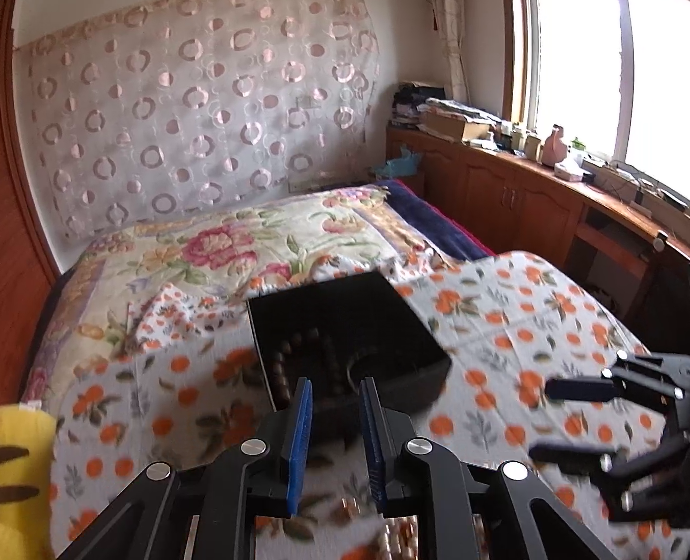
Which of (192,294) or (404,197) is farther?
(404,197)

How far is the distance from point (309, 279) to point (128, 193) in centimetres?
167.0

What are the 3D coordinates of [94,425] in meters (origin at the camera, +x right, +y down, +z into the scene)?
(-0.237, 0.130, 0.200)

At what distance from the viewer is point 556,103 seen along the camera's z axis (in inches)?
53.62

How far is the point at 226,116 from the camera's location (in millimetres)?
1643

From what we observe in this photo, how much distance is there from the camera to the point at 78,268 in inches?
34.44

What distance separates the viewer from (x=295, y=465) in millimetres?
70

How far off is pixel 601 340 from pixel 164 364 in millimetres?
503

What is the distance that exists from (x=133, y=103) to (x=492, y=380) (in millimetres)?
2081

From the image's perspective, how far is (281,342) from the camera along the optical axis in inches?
11.01

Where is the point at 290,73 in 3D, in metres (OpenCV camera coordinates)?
(-0.329, -1.313, 1.645)

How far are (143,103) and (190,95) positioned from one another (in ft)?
0.96

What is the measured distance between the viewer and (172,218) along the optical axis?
1805 mm

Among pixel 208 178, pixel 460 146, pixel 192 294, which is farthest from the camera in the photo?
pixel 208 178

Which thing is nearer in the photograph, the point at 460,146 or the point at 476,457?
the point at 476,457

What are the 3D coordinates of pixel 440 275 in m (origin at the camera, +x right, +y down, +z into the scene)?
(0.122, -0.007, 0.387)

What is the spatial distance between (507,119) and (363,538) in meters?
2.14

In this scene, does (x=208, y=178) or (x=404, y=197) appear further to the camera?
(x=208, y=178)

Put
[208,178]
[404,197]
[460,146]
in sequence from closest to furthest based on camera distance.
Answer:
[404,197] < [460,146] < [208,178]

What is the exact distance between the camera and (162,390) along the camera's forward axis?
0.24 meters

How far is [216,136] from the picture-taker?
1683 mm

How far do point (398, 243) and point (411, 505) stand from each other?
1.01 meters

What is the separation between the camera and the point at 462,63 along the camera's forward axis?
5.473ft
